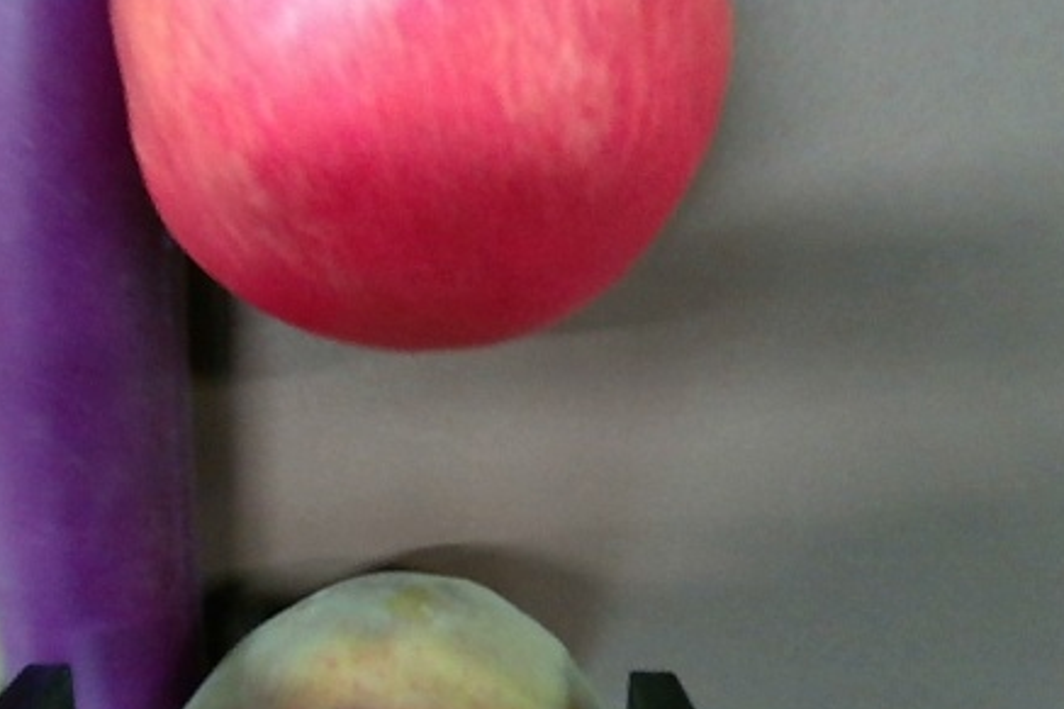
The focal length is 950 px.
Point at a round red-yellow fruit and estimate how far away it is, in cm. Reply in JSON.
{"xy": [422, 18], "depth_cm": 8.8}
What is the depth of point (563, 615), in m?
0.18
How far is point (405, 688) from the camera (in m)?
0.14
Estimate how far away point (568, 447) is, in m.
0.17
